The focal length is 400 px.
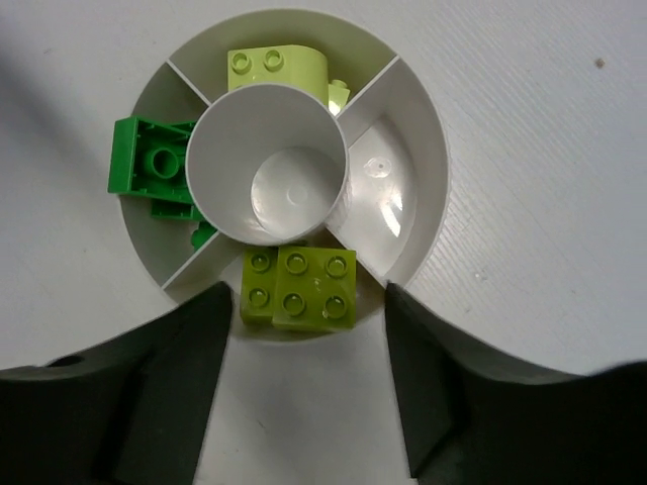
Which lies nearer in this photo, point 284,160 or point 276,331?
point 276,331

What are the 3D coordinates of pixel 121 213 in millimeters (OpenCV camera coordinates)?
(-91, -16, 178)

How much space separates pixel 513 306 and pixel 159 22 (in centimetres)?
30.9

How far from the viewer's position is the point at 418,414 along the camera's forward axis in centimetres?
10.0

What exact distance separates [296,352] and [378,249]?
89 millimetres

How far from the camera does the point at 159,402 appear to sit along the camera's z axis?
8.6 cm

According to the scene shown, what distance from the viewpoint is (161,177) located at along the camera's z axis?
171 mm

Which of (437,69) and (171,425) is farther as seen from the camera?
(437,69)

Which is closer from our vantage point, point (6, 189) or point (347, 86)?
point (347, 86)

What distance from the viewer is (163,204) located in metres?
0.20

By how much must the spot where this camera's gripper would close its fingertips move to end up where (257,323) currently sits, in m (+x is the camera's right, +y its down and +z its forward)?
(-0.024, 0.018, 0.030)

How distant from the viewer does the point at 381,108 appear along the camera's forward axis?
214 mm

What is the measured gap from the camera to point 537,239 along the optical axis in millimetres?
256

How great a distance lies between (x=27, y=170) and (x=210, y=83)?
18.0 cm

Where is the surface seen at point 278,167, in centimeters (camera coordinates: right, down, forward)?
(-2.8, -5.0, 24.2)

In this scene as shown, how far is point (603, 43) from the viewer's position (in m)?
0.25

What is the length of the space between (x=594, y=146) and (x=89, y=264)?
35.0cm

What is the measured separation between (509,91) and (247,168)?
0.584ft

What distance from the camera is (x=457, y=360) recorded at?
0.08m

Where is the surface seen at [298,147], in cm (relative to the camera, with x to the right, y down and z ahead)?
(-1.5, -6.0, 23.6)

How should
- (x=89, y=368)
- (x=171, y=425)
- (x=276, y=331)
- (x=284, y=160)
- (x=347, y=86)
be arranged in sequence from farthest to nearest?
(x=284, y=160)
(x=347, y=86)
(x=276, y=331)
(x=171, y=425)
(x=89, y=368)

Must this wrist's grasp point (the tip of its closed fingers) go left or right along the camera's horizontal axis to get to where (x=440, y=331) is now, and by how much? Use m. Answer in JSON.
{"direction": "right", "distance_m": 0.035}

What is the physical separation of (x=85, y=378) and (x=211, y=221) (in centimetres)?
9.3

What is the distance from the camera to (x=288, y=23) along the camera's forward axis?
0.18m

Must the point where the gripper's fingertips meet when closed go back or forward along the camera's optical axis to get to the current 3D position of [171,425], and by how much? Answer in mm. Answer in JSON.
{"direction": "back", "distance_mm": 56}

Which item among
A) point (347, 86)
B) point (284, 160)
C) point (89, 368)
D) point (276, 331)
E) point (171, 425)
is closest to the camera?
point (89, 368)

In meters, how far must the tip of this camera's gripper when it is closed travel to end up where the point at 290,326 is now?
0.02
